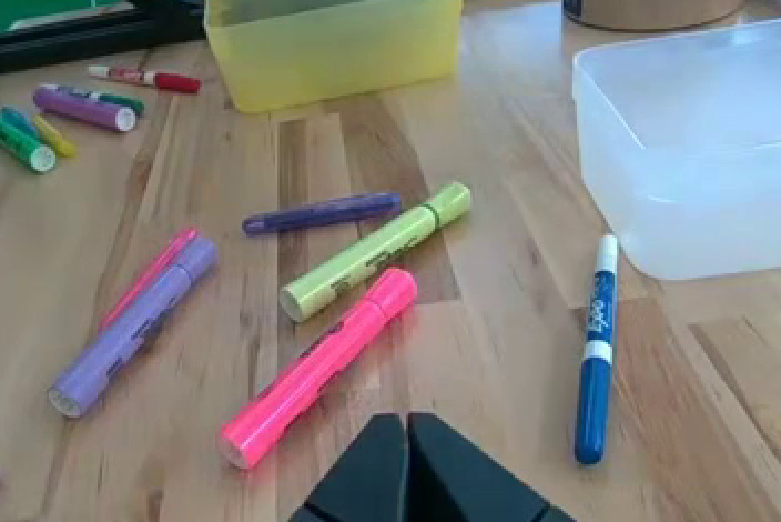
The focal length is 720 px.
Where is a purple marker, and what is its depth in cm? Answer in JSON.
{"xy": [85, 380], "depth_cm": 30.7}
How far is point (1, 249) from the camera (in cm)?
43.5
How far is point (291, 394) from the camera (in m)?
0.285
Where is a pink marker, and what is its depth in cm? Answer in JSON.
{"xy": [251, 432], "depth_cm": 27.1}
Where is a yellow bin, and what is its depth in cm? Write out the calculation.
Location: (325, 29)
Edge pixels: (214, 51), (460, 6)
Size in pixels = sqrt((460 - 214)**2 + (51 - 6)**2) = 250 px
Real size ~ 17.9 cm
Distance from the camera = focal length * real size / size in pixels = 720 * 17.9 / 250 = 51.6 cm
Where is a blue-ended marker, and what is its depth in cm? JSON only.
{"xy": [591, 416], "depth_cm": 25.8}
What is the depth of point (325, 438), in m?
0.283
